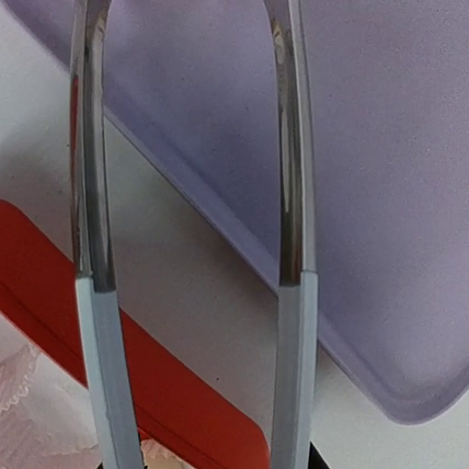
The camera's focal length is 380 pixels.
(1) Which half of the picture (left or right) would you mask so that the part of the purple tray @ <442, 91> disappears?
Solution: Right
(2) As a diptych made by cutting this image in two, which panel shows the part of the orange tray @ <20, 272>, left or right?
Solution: Left
